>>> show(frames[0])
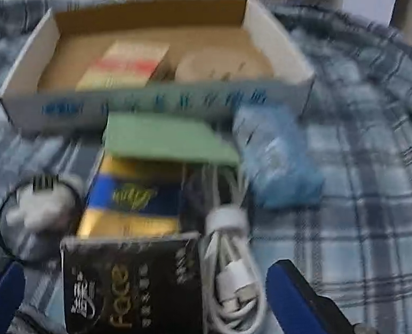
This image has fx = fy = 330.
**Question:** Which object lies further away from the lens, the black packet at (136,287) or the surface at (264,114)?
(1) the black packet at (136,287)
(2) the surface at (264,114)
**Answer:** 2

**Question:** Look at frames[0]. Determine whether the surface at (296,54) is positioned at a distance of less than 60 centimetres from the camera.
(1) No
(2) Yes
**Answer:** 2

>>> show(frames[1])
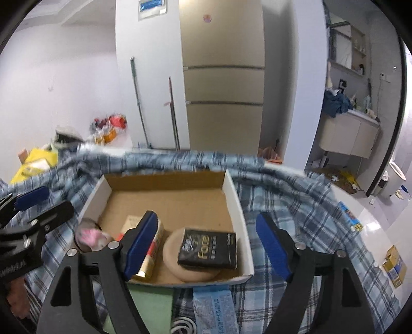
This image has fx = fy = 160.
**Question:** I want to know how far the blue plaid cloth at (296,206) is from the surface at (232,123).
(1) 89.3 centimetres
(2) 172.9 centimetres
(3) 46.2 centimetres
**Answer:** 1

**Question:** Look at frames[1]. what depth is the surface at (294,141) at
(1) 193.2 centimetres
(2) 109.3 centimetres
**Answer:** 2

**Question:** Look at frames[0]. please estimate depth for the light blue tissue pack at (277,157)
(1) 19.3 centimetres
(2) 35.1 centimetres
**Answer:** 1

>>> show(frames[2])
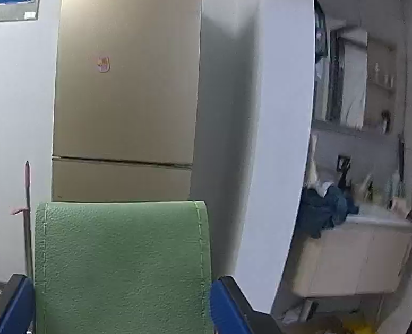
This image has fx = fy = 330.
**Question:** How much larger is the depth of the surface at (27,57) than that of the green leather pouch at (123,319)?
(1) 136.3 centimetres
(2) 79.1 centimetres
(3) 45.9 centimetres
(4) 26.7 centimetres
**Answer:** 1

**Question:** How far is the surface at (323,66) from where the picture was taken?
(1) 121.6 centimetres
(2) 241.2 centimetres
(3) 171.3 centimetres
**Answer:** 3

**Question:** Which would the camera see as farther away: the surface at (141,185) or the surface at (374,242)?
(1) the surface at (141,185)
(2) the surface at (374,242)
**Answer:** 2

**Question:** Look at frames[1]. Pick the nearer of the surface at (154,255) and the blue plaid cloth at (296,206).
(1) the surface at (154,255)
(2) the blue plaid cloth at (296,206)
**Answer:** 1

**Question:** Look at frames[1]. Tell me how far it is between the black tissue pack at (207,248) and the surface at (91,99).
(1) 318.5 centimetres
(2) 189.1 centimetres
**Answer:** 1

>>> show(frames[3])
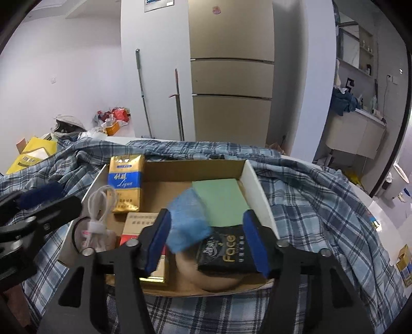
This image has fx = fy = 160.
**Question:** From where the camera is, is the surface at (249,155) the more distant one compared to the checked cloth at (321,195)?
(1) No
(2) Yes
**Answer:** 2

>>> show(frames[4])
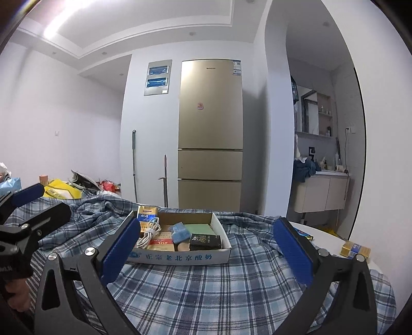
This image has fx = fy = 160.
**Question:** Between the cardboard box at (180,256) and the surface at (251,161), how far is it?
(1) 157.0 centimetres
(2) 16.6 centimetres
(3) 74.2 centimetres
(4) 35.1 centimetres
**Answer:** 1

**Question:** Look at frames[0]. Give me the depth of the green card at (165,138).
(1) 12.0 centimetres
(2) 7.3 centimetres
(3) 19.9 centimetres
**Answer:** 3

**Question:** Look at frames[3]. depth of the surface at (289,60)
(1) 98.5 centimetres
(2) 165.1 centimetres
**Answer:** 1

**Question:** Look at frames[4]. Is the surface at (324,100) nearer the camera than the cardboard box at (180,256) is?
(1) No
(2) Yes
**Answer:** 1

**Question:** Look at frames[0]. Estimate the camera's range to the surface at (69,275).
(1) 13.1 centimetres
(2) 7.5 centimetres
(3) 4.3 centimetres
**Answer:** 1

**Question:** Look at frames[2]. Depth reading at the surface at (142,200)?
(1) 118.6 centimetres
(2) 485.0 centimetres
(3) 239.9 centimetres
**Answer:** 1

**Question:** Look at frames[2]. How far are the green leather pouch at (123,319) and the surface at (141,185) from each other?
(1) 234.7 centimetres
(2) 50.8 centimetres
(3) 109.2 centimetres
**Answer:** 3

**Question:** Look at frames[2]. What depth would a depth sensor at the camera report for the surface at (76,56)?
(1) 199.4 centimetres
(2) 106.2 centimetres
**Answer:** 2

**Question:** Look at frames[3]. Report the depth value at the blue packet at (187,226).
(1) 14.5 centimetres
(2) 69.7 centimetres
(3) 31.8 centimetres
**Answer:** 1

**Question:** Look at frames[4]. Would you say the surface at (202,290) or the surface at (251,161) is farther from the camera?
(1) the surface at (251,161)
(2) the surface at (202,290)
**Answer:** 1

